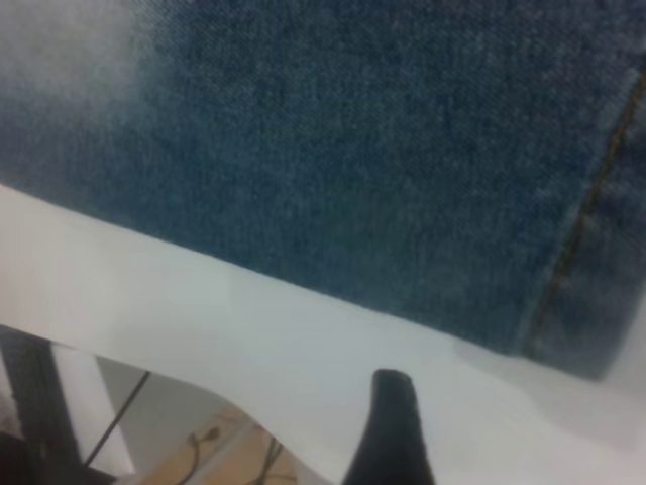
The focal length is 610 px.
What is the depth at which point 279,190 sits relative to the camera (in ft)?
0.544

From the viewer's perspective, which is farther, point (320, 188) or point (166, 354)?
point (166, 354)

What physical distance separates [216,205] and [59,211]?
0.264 ft

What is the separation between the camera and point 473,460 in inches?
6.75

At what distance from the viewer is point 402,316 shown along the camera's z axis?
0.162 meters

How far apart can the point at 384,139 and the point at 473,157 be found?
21 millimetres

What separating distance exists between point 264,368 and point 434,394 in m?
0.059

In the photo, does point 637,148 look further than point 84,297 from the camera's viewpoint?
No

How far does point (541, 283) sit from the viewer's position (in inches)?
5.44

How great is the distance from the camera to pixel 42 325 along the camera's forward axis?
27.0 centimetres

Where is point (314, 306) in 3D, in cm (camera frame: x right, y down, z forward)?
(-0.1, 1.7, 17.9)

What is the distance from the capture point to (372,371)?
178mm

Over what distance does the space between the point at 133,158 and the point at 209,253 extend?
37mm

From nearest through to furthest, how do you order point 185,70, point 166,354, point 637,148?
point 637,148, point 185,70, point 166,354

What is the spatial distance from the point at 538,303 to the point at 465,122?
0.044 metres

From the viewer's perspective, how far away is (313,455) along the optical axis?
207mm

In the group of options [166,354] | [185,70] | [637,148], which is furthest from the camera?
[166,354]

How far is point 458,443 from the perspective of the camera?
0.172m

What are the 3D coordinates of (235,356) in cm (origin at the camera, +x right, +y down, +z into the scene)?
(-2.8, 3.7, 20.8)

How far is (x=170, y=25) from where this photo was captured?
162mm

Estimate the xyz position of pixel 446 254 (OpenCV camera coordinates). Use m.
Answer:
(0.031, 0.002, 0.147)
